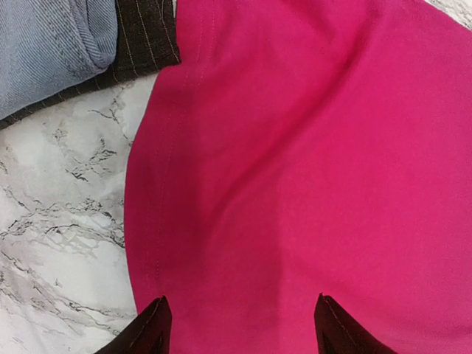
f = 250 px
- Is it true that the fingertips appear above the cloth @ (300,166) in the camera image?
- No.
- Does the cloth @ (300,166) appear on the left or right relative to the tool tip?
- Right!
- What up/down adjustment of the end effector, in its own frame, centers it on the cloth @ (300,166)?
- That's 1.5 inches up, gripper frame.
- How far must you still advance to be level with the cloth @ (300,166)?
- Looks like 2.6 inches.
